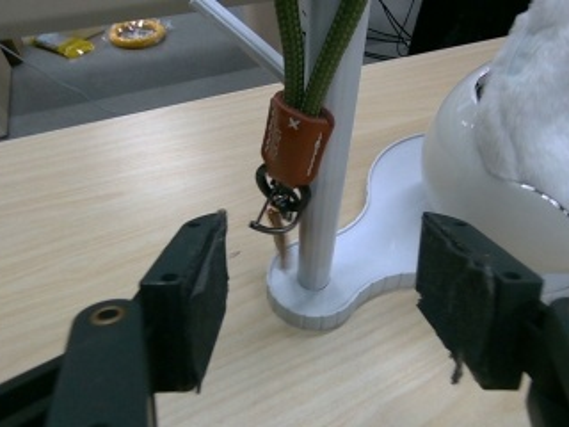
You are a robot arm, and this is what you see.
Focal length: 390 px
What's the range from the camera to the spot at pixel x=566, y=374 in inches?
2.2
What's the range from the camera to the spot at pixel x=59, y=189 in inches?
11.8
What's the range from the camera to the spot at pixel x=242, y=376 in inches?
8.0
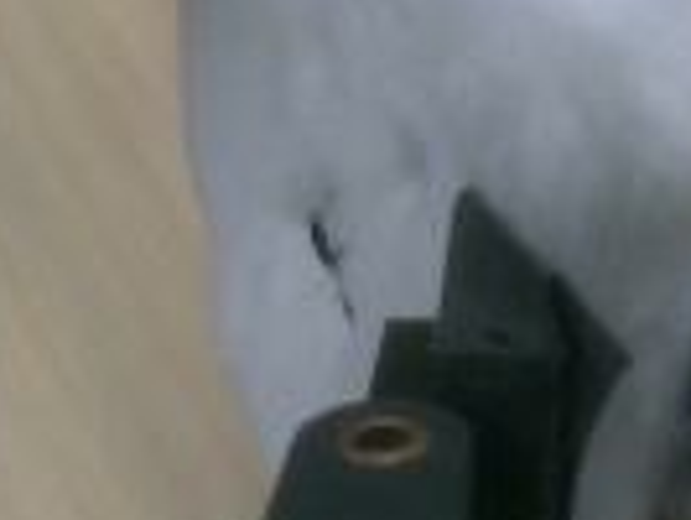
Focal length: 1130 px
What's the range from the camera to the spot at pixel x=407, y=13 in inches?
3.7
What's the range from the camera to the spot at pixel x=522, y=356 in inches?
3.0
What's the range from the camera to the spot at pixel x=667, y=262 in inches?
3.4
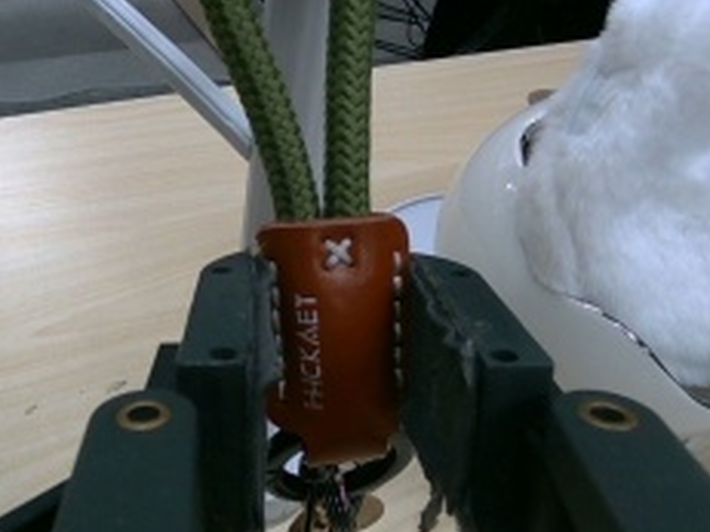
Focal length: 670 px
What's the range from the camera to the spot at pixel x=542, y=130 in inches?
8.3
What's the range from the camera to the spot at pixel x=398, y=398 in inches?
4.2
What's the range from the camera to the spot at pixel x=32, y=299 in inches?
10.7
